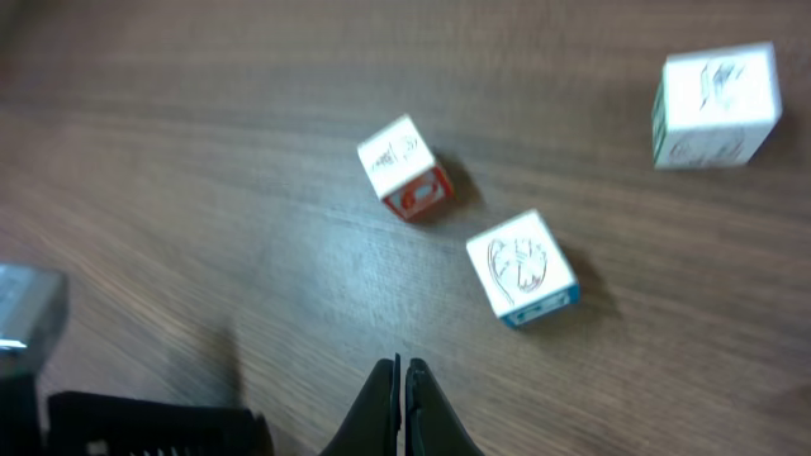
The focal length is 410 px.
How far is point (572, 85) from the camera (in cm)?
19.2
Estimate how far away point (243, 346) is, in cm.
21.4
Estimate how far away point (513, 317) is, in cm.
14.9
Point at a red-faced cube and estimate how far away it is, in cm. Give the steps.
Location: (407, 175)
Opposite edges: (378, 133), (427, 208)
Size in pixels = √((427 - 378)² + (208 - 133)²) = 90 px
True size ≈ 4.2 cm
Distance from the camera = focal length · true size / size in pixels = 410 · 4.2 / 90 = 19.1 cm
